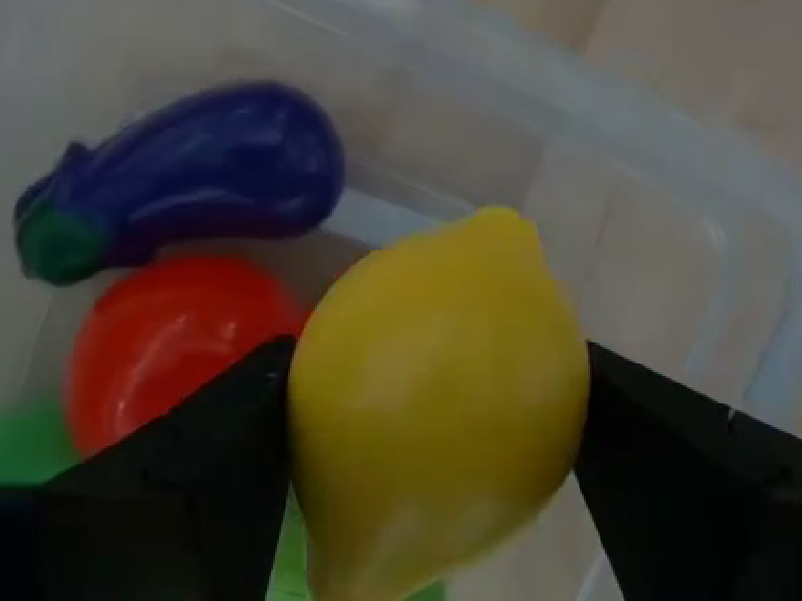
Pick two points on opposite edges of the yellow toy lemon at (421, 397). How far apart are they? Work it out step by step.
Actual span ≈ 4.4 cm
Endpoints: (365, 257), (483, 551)
Apparent span = √((483 − 365)² + (551 − 257)²) = 317 px
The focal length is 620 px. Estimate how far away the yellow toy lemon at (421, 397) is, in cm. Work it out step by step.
Distance from the camera = focal length × actual span / apparent span = 620 × 4.4 / 317 = 8.6 cm
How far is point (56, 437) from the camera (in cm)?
12.9
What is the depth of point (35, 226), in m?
0.120
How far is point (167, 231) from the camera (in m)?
0.125
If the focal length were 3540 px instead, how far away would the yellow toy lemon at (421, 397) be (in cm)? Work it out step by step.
Distance from the camera = focal length × actual span / apparent span = 3540 × 4.4 / 317 = 49.1 cm
